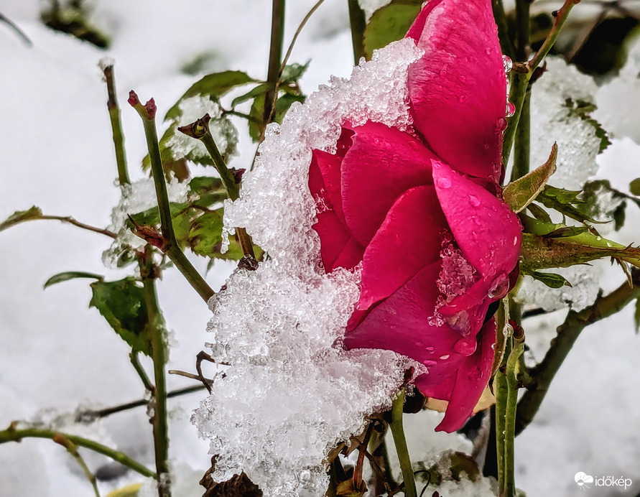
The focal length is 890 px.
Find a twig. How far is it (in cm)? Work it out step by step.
Position in the image: (164, 200)
Endpoints: (134, 92), (205, 300)
Apparent span = √((205 - 134)² + (300 - 92)²) = 220 px
Physical span ≈ 4.9 cm
Depth = focal length · physical span / apparent span = 890 · 4.9 / 220 = 19.8 cm
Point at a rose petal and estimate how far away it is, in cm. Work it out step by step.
Position in the image: (379, 174)
Endpoints: (352, 232), (402, 131)
Apparent span = √((402 - 352)² + (232 - 131)²) = 113 px
Physical span ≈ 2.1 cm
Depth = focal length · physical span / apparent span = 890 · 2.1 / 113 = 16.5 cm
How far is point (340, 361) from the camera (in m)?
0.186
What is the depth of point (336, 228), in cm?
17.3
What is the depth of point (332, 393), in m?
0.185
